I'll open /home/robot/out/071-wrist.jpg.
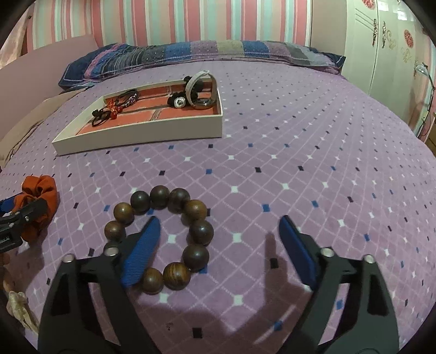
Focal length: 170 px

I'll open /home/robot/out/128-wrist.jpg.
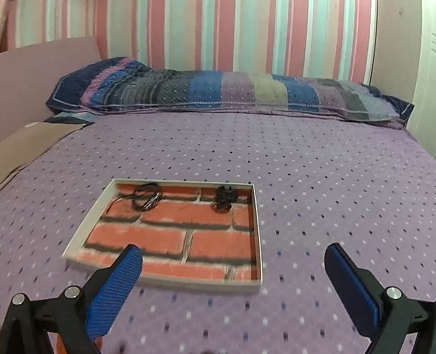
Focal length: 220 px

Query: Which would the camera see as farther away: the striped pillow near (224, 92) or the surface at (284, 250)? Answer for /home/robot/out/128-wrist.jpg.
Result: The striped pillow near (224, 92).
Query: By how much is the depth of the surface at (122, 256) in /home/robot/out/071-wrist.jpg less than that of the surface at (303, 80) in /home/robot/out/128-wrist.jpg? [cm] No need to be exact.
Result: 117 cm.
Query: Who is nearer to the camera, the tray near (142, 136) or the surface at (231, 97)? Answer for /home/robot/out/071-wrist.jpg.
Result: The tray near (142, 136).
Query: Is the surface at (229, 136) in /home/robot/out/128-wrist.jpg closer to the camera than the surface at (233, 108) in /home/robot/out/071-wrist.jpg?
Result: No.
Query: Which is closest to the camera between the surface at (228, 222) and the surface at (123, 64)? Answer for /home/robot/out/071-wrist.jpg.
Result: The surface at (228, 222).
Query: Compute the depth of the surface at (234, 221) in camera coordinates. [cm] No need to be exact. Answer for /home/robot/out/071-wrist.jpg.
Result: 14 cm.
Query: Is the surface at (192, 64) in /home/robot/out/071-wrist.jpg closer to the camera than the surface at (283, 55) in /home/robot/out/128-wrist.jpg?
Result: Yes.
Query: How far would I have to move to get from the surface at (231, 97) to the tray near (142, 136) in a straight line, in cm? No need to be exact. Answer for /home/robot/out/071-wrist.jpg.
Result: 23 cm.
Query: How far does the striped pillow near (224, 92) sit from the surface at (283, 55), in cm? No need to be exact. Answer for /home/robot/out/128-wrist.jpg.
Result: 77 cm.
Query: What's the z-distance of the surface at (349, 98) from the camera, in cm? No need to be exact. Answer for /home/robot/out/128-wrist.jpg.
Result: 103 cm.
